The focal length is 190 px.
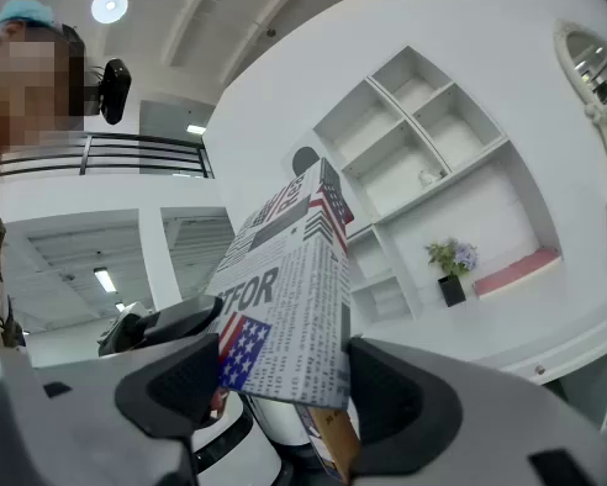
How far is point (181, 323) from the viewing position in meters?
0.126

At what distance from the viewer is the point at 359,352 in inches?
3.38

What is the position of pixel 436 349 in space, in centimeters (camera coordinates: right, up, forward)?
(24.9, -19.6, 28.6)

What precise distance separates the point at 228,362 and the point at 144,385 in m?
0.063

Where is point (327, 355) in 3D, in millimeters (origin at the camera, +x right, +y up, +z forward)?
(13, -55, 84)

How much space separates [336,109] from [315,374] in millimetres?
417

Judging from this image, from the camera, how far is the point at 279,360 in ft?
0.270

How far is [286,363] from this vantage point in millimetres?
79

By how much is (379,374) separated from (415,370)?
17 millimetres

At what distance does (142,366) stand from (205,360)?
37 mm

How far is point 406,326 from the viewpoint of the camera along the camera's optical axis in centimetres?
33.5

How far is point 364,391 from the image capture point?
0.078m

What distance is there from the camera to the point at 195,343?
0.267ft

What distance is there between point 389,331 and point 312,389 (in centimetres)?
35.2

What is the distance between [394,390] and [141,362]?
0.338 ft

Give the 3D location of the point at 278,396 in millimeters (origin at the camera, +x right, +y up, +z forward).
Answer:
(-10, -67, 68)

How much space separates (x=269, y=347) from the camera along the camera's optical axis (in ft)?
0.299

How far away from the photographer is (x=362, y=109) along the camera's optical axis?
34.4 centimetres
